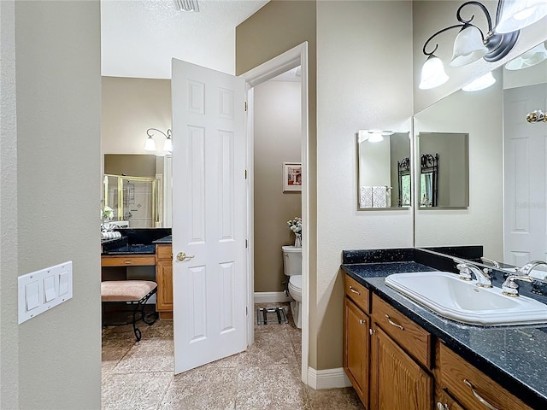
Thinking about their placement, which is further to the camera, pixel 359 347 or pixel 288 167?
pixel 288 167

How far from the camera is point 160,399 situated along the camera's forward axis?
1743 millimetres

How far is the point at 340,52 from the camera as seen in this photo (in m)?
1.86

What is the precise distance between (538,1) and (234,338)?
259cm

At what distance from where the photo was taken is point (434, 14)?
1733 millimetres

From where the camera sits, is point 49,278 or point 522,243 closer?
point 49,278

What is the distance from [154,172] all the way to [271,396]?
8.92 ft

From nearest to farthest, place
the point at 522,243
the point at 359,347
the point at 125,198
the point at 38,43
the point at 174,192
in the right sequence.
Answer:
the point at 38,43 → the point at 522,243 → the point at 359,347 → the point at 174,192 → the point at 125,198

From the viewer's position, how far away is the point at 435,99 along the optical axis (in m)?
1.76

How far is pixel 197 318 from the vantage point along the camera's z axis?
6.81 feet

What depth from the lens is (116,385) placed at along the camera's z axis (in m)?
1.89

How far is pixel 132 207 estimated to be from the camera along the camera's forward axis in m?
3.32

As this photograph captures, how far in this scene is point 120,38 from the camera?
2521 millimetres

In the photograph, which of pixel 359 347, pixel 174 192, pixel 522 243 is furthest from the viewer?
pixel 174 192

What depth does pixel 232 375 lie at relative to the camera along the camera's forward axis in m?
1.98

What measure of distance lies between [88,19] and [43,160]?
559 millimetres

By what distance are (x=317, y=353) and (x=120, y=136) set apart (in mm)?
3216

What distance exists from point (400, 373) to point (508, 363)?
1.85 ft

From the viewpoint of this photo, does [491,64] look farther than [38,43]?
Yes

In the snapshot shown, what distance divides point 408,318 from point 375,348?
418mm

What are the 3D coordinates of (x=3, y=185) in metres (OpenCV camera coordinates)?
(-0.57, -0.04, 0.57)

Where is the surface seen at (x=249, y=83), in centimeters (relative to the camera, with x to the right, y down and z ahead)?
(-20, -103, 232)

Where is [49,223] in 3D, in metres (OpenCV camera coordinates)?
(-0.62, 0.05, 0.76)
